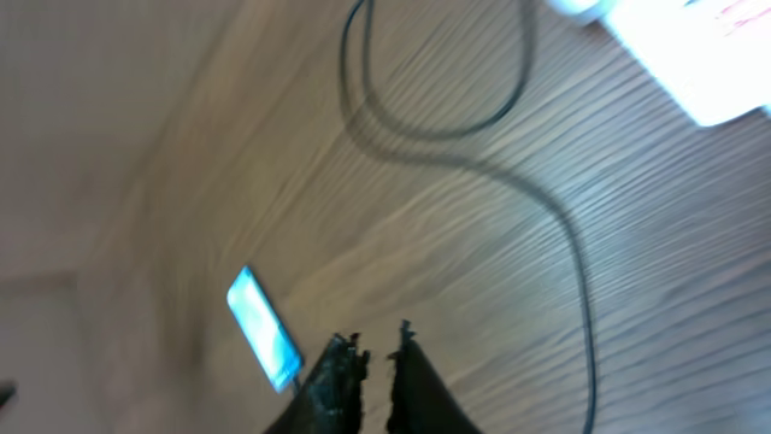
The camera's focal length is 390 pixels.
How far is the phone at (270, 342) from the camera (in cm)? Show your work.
Real span ≈ 16.0 cm
Edges: (235, 280), (292, 380)
Apparent span = √((292 − 235)² + (380 − 280)²) = 115 px
Depth = focal length × real span / apparent span = 390 × 16.0 / 115 = 54.3 cm
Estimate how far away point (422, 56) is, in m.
0.373
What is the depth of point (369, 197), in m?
0.420
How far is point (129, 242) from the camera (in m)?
0.784
